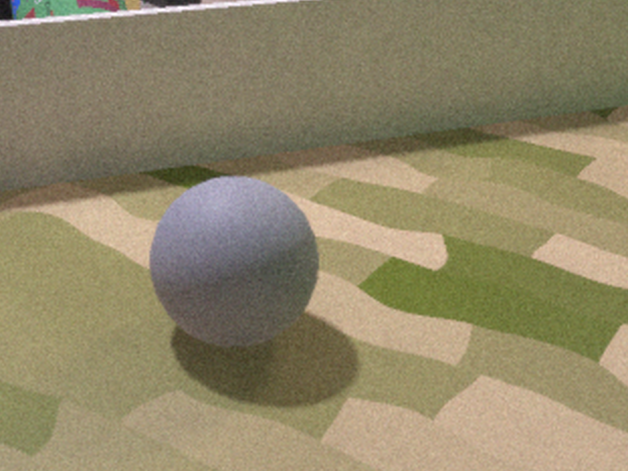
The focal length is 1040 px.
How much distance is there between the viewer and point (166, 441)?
31.2cm

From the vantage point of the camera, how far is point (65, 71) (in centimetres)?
43.0

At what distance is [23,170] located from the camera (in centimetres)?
44.3

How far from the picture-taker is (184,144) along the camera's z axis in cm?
47.4

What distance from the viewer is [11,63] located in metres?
0.418

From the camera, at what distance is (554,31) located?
54.1 centimetres
